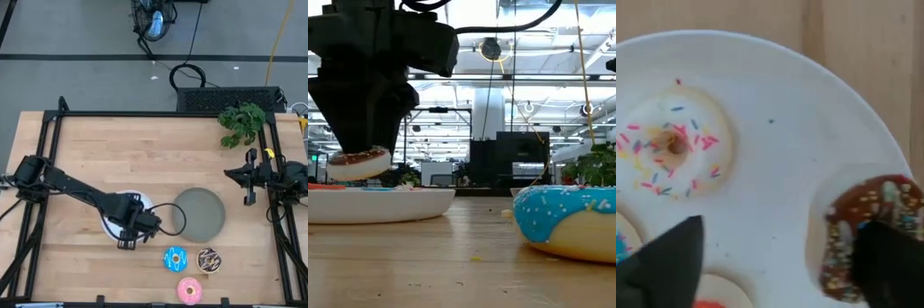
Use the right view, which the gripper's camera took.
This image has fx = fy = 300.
Input: In the gripper's camera frame: up or down to point at the white plate seen at (771, 110)?
Output: Up.
Input: In the gripper's camera frame: up or down to point at the tiny brown donut seen at (854, 205)?
Output: Up.
Input: In the gripper's camera frame: up or down to point at the whitish-pink seen at (671, 152)?
Output: Up.
Input: If we only count the gripper's forward direction, how far is the white plate seen at (771, 110) from the fingertips (mm)?
Output: 30 millimetres.
